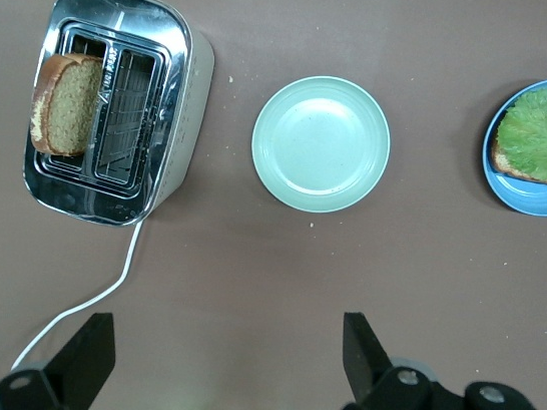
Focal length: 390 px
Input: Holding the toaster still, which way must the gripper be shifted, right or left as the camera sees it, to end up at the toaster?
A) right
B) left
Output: B)
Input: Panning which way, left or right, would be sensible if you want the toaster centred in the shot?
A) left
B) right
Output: A)
